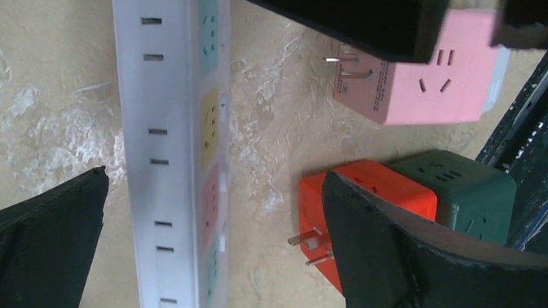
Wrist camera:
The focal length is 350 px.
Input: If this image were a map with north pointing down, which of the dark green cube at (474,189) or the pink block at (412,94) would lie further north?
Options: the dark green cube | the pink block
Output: the dark green cube
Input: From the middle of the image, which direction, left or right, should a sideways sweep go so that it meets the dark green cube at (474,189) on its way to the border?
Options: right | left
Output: right
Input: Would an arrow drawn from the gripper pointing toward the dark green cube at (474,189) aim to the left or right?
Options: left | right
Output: right
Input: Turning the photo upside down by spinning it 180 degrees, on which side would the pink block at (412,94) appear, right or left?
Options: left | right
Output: left
